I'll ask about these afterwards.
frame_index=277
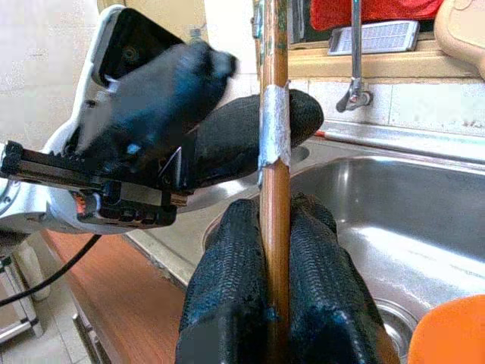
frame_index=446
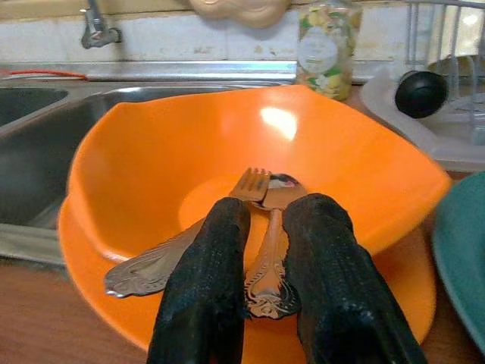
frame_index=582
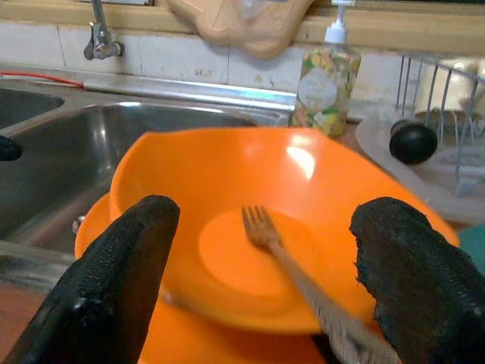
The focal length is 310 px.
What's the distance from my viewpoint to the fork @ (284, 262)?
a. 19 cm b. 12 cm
a
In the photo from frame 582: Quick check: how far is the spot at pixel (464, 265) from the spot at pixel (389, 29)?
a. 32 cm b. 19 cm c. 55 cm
c
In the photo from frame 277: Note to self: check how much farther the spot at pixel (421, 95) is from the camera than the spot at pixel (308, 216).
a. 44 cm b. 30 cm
a
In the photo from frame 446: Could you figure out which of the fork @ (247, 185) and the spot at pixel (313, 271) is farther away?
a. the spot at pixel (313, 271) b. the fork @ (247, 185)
b
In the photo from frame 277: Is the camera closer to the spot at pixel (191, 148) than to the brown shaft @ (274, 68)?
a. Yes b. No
b
